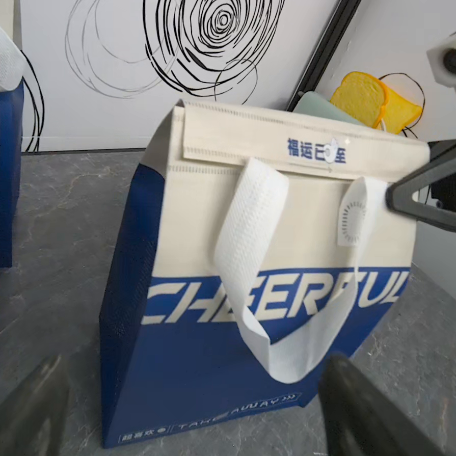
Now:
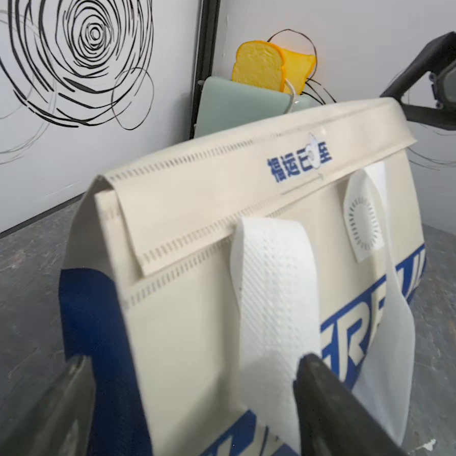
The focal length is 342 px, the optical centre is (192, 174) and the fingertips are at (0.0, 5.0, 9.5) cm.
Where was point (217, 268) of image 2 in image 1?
[227, 182]
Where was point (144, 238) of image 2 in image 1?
[191, 139]
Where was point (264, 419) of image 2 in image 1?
[225, 288]
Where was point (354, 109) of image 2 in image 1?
[383, 137]
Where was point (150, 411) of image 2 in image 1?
[161, 232]
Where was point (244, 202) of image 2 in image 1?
[260, 154]
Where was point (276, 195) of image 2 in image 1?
[286, 162]
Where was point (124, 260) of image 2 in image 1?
[176, 144]
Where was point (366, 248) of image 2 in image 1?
[348, 240]
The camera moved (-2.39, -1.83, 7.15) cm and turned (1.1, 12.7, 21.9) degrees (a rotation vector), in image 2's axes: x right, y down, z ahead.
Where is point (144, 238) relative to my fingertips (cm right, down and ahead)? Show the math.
Same point in image 1: (191, 139)
Lens distortion: small, but non-square pixels can throw off triangulation
Estimated depth ≈ 9.6 cm
Right of the camera = (x - centre x) × depth / focal length = (144 - 192) × 9.6 / 342 = -1.3 cm
Down from the camera = (y - centre y) × depth / focal length = (238 - 174) × 9.6 / 342 = 1.8 cm
Offset = (right, down, depth) - fingertips = (-1.3, 1.8, 9.6) - (0.0, 5.0, 9.5) = (-1.3, -3.2, 0.1) cm
Between the fingers? no
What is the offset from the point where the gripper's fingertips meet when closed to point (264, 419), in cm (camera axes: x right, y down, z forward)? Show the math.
Same point in image 1: (225, 288)
Lens distortion: small
Without the rotation = (225, 288) rotated by (-1.1, -12.7, -21.9) degrees = (192, 288)
Disparity in y = 288 - 419 = -131 px
Pixels from centre = 288 - 174 = 114 px
Depth = (focal length × move down - pixels from centre × move ahead) / disparity = (342 × (-1.83) - 114 × 7.15) / (-131) = (-625.86 - 815.1) / (-131) = -1440.96 / (-131) = 11.0 cm
Right of the camera ≈ 2.3 cm
Down from the camera ≈ 7.4 cm
Offset = (right, down, depth) - fingertips = (2.3, 7.4, 11.0) - (0.0, 5.0, 9.5) = (2.3, 2.4, 1.5) cm
Between the fingers? no
